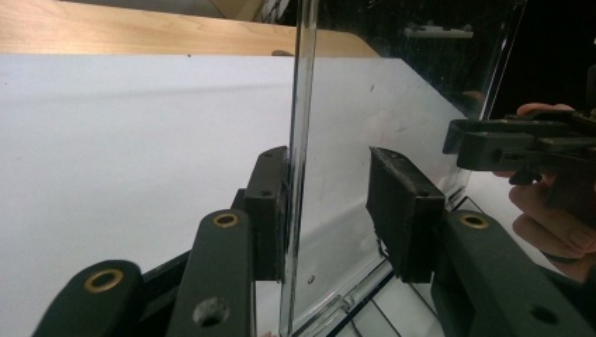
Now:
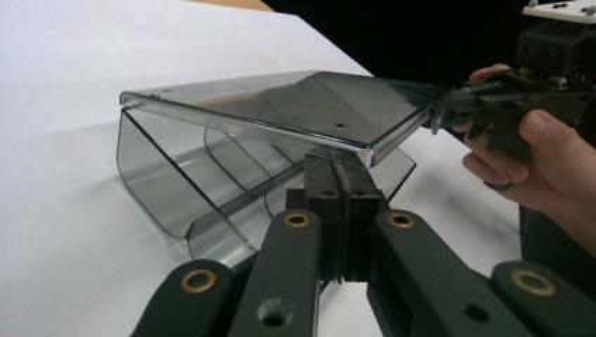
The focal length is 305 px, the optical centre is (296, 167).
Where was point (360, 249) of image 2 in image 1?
on the gripper
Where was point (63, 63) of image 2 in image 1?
[188, 189]
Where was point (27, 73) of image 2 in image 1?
[153, 216]
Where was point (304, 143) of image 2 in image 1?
moved
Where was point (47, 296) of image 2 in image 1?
out of view
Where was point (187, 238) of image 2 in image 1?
out of view
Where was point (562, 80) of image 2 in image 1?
out of view
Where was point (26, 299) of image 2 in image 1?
out of view
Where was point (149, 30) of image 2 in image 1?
[268, 111]
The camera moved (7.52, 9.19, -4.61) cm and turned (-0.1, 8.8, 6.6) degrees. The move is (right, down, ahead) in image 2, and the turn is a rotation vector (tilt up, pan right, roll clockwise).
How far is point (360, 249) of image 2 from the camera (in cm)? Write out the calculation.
Same point in image 1: it moves with the camera, so can't triangulate
Depth by eye ≈ 8.0 cm
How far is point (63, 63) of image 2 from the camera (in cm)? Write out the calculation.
Same point in image 1: (188, 189)
Lens distortion: small
Without the rotation = (188, 189) rotated by (0.1, -8.8, -6.6) degrees = (135, 206)
Disparity in y = 206 - 63 = 143 px
Pixels from centre = 206 - 167 = 39 px
Depth = (focal length * move down - pixels from centre * move ahead) / disparity = (305 * 9.19 - 39 * (-4.61)) / 143 = (2802.95 - (-179.79)) / 143 = 2982.74 / 143 = 20.9 cm
